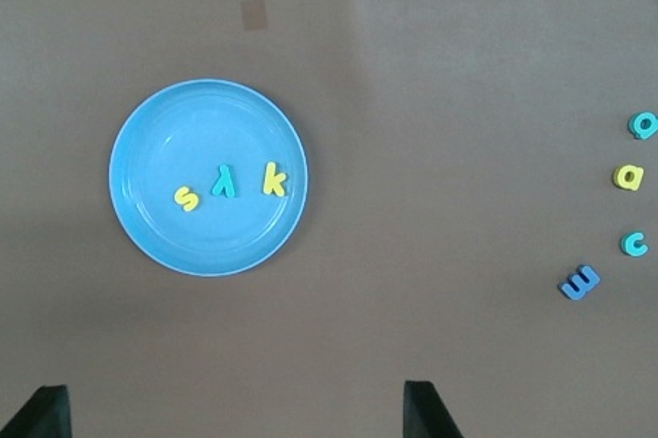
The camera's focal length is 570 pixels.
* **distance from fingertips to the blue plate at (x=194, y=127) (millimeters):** 431
